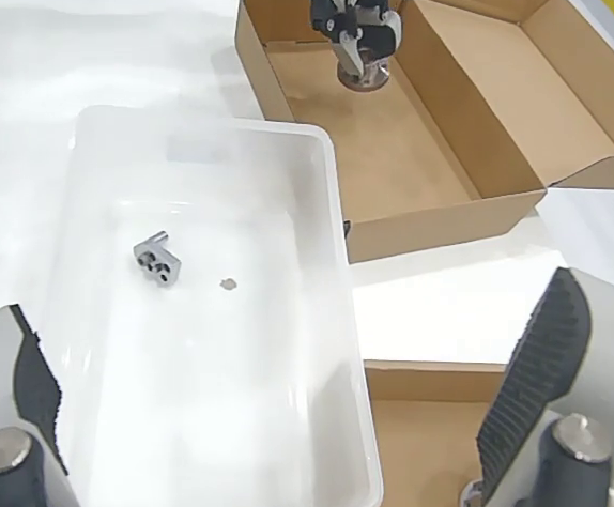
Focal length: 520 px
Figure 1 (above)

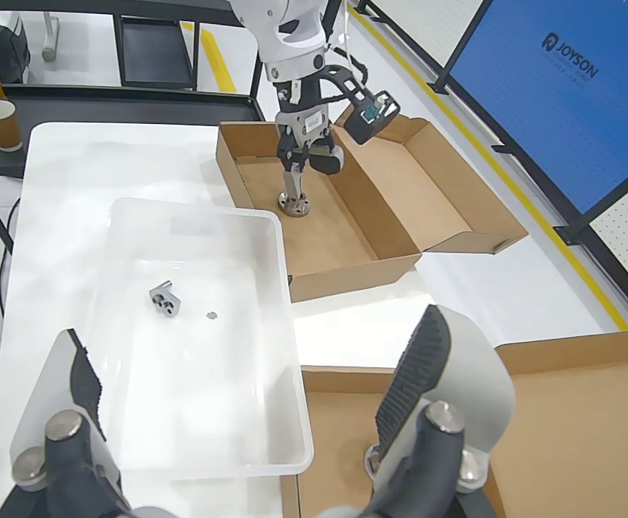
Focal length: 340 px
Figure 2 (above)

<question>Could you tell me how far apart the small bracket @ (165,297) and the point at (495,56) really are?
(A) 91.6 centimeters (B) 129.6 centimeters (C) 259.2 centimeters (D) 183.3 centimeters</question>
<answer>(C) 259.2 centimeters</answer>
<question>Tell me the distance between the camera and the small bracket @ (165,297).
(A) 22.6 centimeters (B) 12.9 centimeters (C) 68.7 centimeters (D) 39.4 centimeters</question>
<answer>(D) 39.4 centimeters</answer>
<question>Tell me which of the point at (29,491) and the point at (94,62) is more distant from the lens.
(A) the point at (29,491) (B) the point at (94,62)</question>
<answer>(B) the point at (94,62)</answer>
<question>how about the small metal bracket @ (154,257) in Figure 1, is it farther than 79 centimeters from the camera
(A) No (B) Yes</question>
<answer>(A) No</answer>
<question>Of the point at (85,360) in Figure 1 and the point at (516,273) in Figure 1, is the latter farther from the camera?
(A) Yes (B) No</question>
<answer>(A) Yes</answer>
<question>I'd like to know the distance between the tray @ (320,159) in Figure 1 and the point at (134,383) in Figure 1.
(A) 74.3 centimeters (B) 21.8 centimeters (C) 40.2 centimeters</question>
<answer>(B) 21.8 centimeters</answer>
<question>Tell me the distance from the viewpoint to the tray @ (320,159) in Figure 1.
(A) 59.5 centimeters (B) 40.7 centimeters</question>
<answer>(B) 40.7 centimeters</answer>
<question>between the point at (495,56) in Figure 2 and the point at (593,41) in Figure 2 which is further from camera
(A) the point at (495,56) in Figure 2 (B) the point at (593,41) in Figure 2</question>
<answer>(A) the point at (495,56) in Figure 2</answer>
